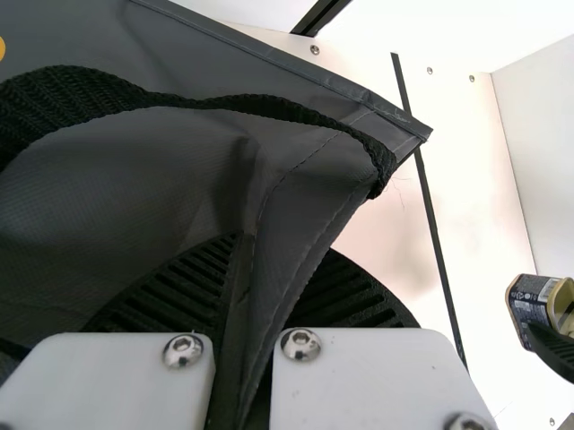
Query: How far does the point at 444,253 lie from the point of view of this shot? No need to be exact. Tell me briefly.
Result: That's 55 cm.
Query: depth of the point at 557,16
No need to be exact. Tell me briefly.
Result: 54 cm, roughly.
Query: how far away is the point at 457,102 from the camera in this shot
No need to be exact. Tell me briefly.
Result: About 64 cm from the camera.
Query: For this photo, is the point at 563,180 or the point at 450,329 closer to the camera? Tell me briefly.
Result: That's the point at 450,329.
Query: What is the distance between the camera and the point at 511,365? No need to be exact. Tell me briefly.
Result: Maybe 60 cm.
